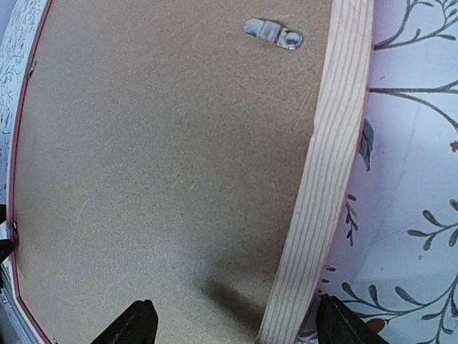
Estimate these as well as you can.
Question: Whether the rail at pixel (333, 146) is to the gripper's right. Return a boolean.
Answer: true

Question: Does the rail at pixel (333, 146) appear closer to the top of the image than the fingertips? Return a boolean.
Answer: true

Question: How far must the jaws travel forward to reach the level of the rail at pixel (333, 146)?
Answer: about 2.2 centimetres

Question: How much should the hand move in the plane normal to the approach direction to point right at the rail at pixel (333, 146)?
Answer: right: 3.4 centimetres, up: 5.9 centimetres

